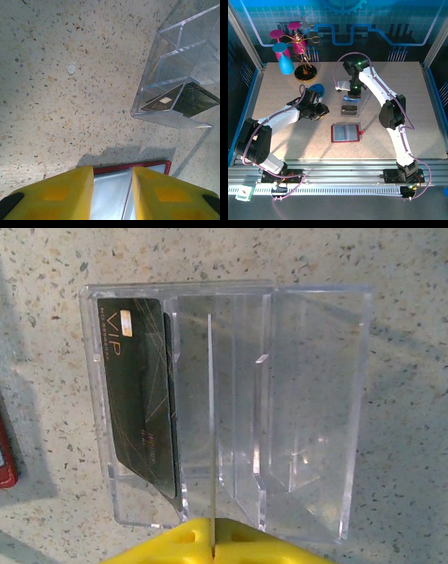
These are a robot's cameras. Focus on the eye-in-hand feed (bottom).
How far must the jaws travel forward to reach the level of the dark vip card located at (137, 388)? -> 7.9 cm.
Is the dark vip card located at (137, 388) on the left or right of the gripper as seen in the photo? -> Left.
